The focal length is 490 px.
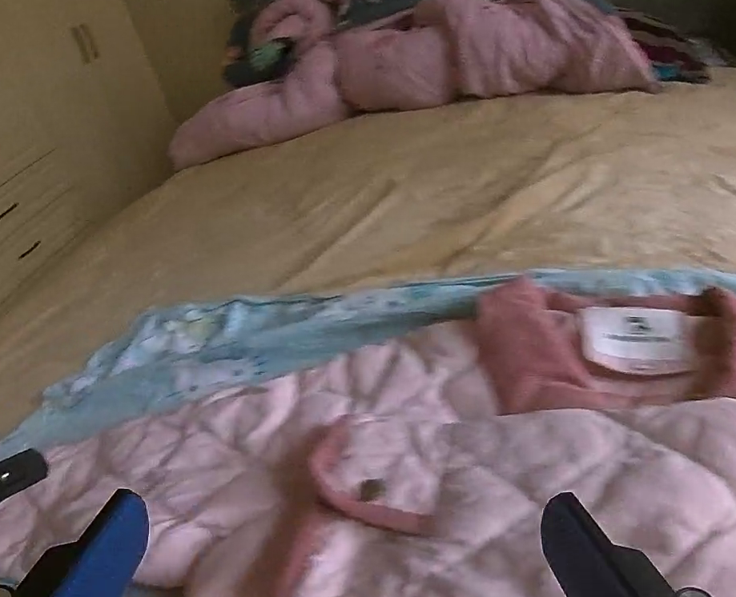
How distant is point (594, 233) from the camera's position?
516 millimetres

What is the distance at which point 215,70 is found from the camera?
7.347 ft

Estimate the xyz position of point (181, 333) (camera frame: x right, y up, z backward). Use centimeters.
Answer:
(-22.8, -3.9, -57.1)

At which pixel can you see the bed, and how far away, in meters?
[549, 188], 0.627 meters

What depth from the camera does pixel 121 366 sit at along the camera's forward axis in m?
0.546

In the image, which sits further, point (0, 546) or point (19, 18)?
point (19, 18)

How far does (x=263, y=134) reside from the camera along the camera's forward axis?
128.9 centimetres

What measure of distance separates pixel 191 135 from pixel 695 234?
4.290 ft

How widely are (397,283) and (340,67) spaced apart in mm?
935

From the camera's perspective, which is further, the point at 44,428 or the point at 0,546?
the point at 44,428

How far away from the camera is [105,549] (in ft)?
0.266

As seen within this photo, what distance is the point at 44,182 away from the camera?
1.802 m

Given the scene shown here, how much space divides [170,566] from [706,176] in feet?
2.572

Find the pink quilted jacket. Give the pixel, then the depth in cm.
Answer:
(508,556), 20.4 cm

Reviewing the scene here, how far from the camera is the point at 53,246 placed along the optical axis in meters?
1.859

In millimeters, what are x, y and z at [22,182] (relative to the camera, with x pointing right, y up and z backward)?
(-1463, 552, -1698)

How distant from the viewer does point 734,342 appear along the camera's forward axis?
0.920ft

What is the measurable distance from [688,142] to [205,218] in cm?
92.3

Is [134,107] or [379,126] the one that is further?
[134,107]
